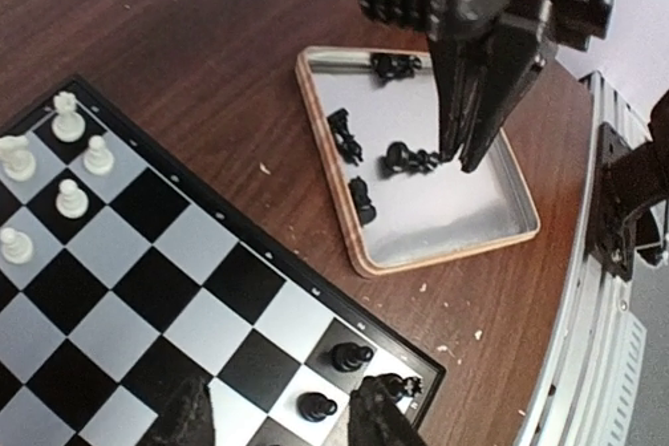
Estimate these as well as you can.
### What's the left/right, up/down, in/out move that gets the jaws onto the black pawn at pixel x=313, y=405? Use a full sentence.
To bring the fingertips to the black pawn at pixel x=313, y=405, the gripper must move 0.016 meters to the right, 0.100 meters down and 0.067 meters forward.

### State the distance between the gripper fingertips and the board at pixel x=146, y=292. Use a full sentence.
The board at pixel x=146, y=292 lies roughly 0.128 meters from the fingertips.

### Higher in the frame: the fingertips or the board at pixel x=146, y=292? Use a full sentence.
The board at pixel x=146, y=292 is higher in the frame.

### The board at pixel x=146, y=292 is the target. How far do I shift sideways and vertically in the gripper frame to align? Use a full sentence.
The sideways and vertical offset from the gripper's axis to the board at pixel x=146, y=292 is 0.065 meters to the left and 0.053 meters down.

